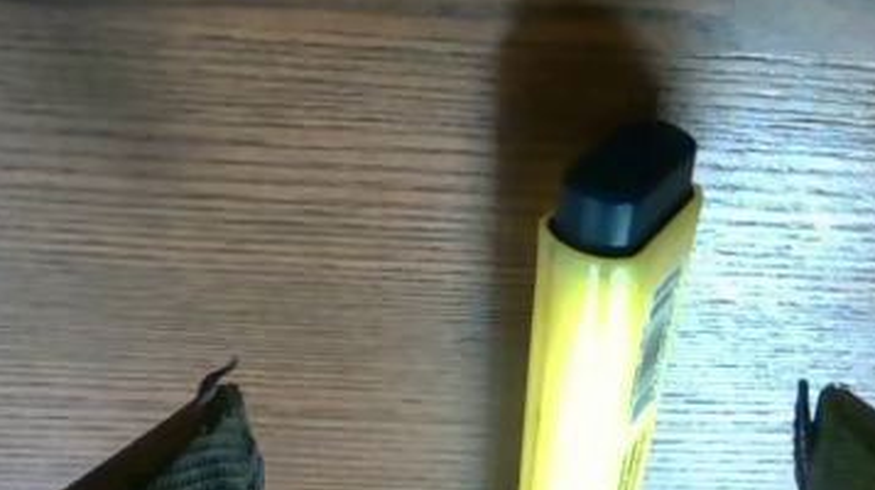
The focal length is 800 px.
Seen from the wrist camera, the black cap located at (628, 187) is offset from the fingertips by 0.5 in to the right.
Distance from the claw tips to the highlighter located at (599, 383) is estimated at 0.5 in.
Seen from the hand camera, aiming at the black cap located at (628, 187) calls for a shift up.
